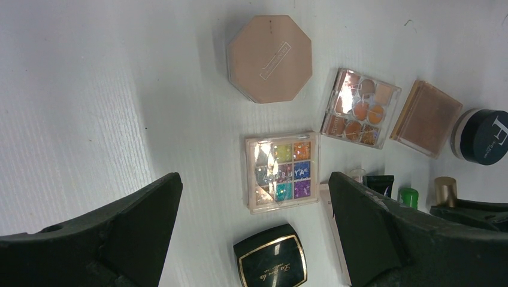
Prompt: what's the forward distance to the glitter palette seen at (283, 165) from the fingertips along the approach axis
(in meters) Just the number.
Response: 0.058

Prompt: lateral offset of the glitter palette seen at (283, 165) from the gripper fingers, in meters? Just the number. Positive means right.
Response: +0.026

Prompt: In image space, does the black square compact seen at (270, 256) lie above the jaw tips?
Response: no

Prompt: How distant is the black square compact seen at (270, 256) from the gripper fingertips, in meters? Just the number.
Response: 0.130

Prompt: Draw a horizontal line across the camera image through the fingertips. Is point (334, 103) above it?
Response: yes

